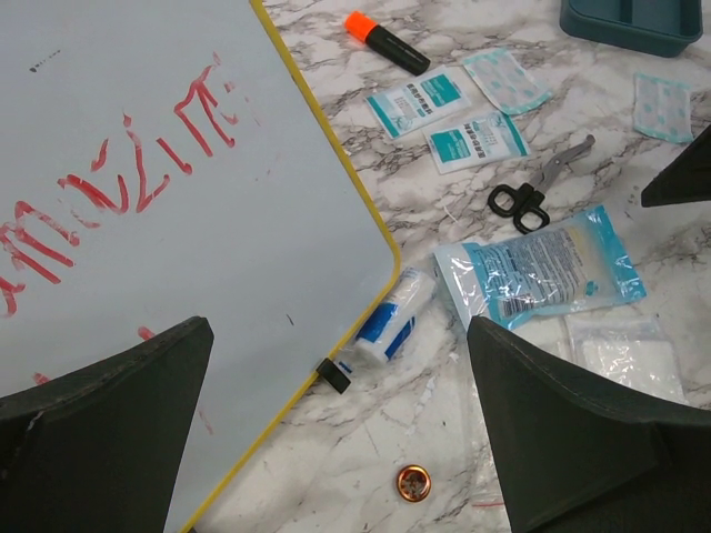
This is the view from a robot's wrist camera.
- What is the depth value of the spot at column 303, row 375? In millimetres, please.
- Close to 325 mm.
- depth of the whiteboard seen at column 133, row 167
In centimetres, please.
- The whiteboard seen at column 133, row 167 sits about 21.4 cm away.
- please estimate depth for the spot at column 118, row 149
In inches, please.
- Estimated at 8.2 in.
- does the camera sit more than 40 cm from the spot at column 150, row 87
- no
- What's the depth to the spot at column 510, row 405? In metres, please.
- 0.109 m, roughly.
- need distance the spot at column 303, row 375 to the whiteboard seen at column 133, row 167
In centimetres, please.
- I get 18.4 cm.
